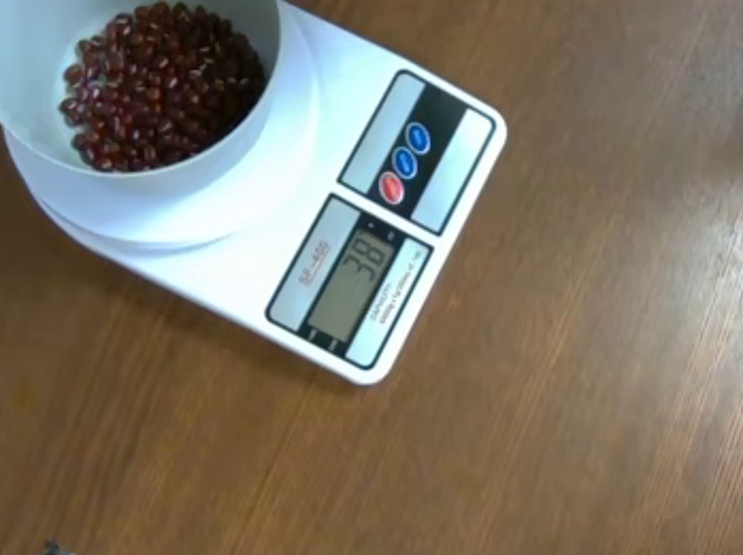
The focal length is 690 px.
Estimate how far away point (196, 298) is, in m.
0.32
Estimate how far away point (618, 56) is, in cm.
37.1
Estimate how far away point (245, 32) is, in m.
0.31
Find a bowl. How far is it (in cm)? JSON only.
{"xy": [43, 9], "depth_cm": 29.0}
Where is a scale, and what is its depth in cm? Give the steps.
Location: (305, 247)
Edges: (202, 304), (341, 28)
Size in pixels = √((341 − 202)² + (304 − 28)²) = 309 px
Real size ≈ 15.3 cm
Depth = focal length × real size / size in pixels = 690 × 15.3 / 309 = 34.2 cm
